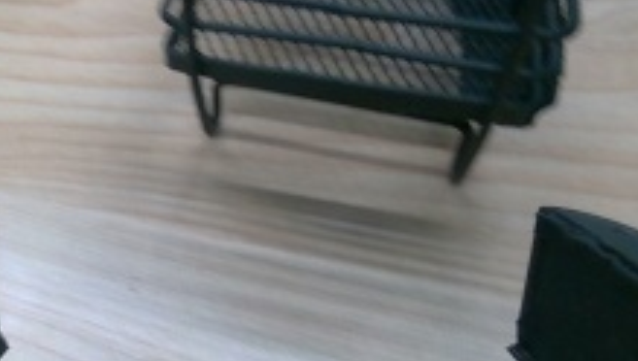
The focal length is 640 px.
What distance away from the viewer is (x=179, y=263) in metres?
0.14

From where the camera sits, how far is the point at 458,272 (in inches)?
5.86

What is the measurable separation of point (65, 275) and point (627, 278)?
110 mm

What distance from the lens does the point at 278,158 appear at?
0.538 feet

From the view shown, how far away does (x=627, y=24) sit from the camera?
205 mm

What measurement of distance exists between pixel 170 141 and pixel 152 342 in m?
0.06

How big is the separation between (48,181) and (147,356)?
0.182ft

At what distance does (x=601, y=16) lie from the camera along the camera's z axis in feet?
0.68

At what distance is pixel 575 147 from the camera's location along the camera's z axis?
0.571 ft

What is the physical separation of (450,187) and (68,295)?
0.10 meters

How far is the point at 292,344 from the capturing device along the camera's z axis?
134mm

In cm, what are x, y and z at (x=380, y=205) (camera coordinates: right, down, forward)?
(1.4, 0.6, 15.8)

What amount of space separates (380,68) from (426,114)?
0.02 metres

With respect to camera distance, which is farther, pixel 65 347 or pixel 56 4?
pixel 56 4

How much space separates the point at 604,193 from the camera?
0.544 ft

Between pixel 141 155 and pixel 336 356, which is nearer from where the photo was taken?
pixel 336 356

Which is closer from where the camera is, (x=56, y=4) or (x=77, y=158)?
(x=77, y=158)

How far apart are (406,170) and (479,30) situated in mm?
51

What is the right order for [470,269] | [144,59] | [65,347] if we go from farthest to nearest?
[144,59], [470,269], [65,347]

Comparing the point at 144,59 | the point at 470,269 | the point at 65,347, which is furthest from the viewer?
the point at 144,59

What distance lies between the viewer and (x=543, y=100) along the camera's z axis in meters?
0.14

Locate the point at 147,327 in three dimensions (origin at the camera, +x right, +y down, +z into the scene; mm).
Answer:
(-37, 32, 133)

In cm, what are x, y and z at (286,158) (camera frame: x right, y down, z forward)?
(-0.9, -0.6, 16.4)
